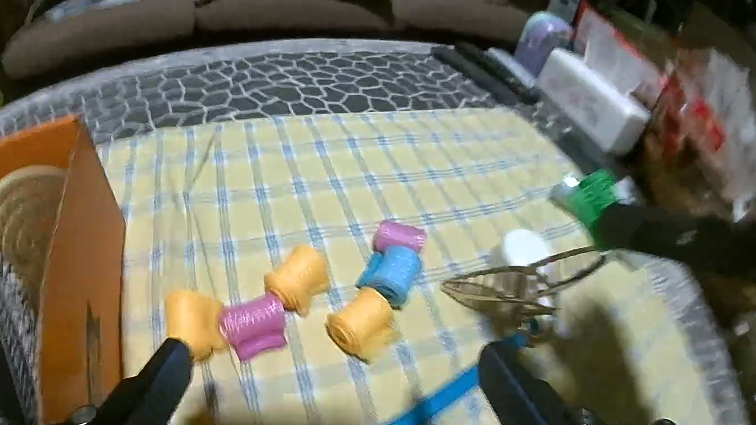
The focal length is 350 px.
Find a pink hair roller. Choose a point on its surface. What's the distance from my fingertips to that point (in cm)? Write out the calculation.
Where the fingertips would meet: at (335, 334), depth ≈ 13.1 cm
Pink hair roller: at (251, 326), depth ≈ 16.8 cm
Ahead = object depth - fingertip depth = 16.8 - 13.1 = 3.7 cm
Right of the fingertips ≈ -4.2 cm
Down from the fingertips ≈ 0.7 cm
Straight-line distance = sqrt(ahead^2 + right^2 + down^2) = sqrt(3.7^2 + (-4.2)^2 + 0.7^2) = 5.6 cm
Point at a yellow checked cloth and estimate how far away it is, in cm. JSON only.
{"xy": [217, 201], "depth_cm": 23.8}
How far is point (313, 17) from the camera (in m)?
0.757
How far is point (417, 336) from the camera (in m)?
0.195
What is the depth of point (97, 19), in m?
0.581
